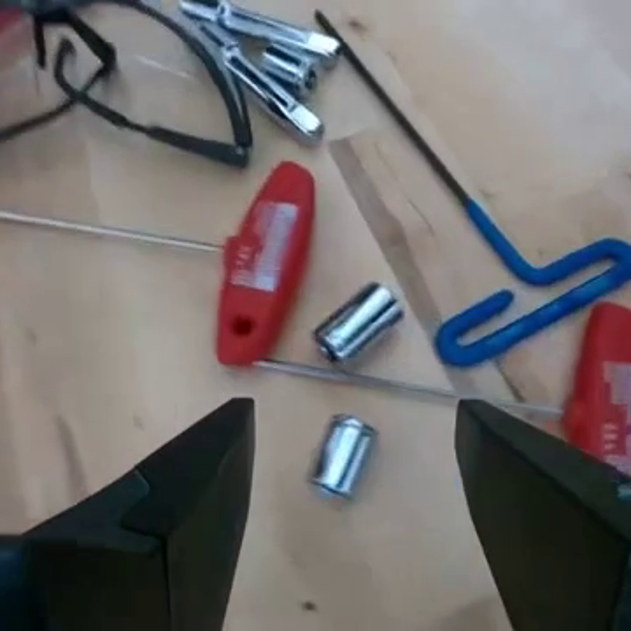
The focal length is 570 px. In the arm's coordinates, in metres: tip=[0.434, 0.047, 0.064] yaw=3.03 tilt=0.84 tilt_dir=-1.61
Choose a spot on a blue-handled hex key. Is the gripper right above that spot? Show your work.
Blue-handled hex key: at (607, 251)
Spot straight below the gripper: (357, 474)
Offset right in the picture: about 0.089 m
Offset up in the picture: about 0.076 m
Picture right, in the arm's axes = (cos(yaw), sin(yaw)) = (cos(3.03), sin(3.03)) = (-0.994, 0.111)
Picture up, in the arm's axes = (-sin(yaw), cos(yaw)) = (-0.111, -0.994)
Move = offset right * picture right + offset up * picture up = 0.089 * (-0.994, 0.111) + 0.076 * (-0.111, -0.994) = (-0.097, -0.066) m
New position = tip + move = (0.434, 0.047) + (-0.097, -0.066) = (0.337, -0.019) m
Length of the move = sqrt((-0.097)^2 + (-0.066)^2) = 0.117 m
Lined up (within 0.02 m)? 0.117 >= 0.02, so no
